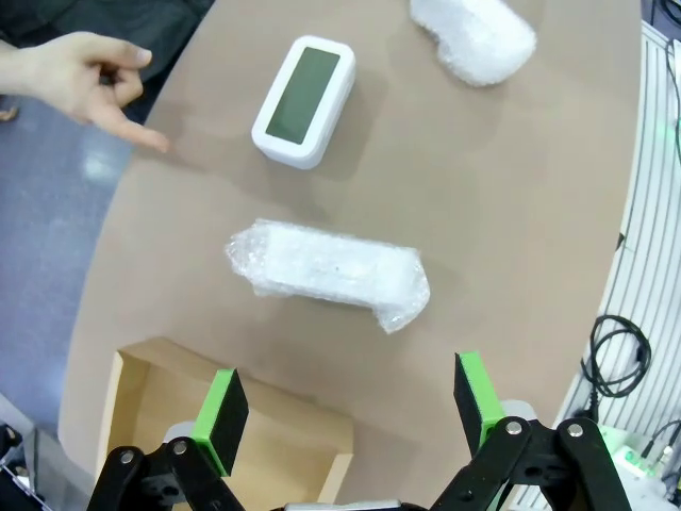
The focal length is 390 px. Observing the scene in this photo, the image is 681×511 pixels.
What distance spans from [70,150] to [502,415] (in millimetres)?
1917

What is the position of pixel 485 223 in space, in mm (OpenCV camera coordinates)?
(154, -42, 399)

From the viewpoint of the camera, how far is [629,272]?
518mm

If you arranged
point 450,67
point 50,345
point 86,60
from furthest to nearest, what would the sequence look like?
point 50,345, point 450,67, point 86,60

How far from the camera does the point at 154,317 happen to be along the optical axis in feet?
1.348

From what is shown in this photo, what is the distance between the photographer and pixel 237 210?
1.347 feet

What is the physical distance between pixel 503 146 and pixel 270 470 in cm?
45.6

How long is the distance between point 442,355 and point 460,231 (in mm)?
133

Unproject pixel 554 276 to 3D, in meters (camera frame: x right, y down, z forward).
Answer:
(0.240, 0.016, 0.394)

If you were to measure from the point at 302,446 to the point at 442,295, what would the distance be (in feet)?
0.744

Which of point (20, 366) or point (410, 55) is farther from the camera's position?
point (20, 366)

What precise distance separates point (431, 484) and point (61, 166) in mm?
1862

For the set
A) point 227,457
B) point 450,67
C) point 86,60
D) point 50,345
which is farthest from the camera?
point 50,345

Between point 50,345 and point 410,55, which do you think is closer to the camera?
point 410,55

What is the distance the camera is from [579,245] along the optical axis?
15.49 inches

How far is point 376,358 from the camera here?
40.0 centimetres

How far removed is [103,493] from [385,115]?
41.6cm

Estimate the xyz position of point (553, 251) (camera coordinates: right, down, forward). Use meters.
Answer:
(0.239, -0.012, 0.395)

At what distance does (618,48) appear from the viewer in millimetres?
396

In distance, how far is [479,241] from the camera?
1.309 feet

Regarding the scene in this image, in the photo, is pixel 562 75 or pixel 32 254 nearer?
pixel 562 75

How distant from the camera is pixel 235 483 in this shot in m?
0.397

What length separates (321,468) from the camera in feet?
1.290
